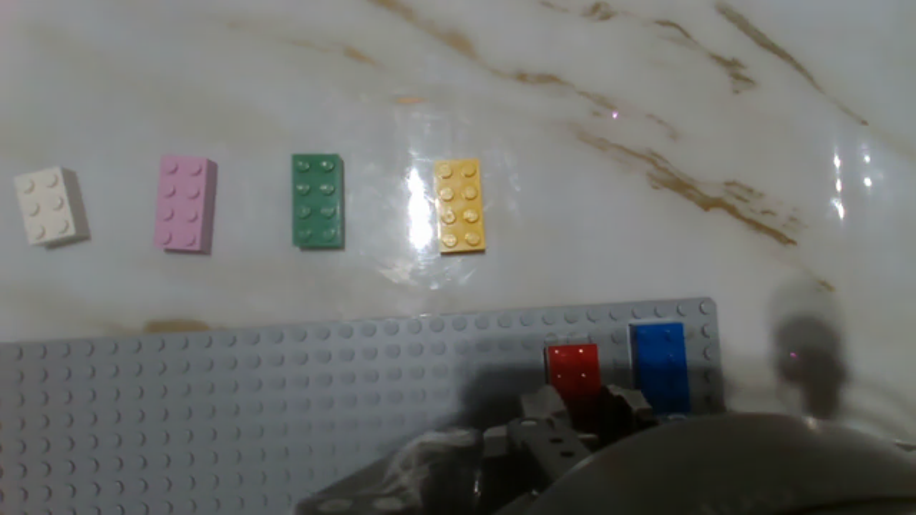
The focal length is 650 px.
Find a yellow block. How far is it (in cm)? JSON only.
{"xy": [460, 199], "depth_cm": 22.6}
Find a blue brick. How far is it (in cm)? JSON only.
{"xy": [656, 338], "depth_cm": 22.1}
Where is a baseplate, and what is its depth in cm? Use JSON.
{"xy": [218, 421], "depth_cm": 22.1}
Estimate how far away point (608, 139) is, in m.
0.236
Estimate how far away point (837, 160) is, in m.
0.239
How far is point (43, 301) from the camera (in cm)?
22.4
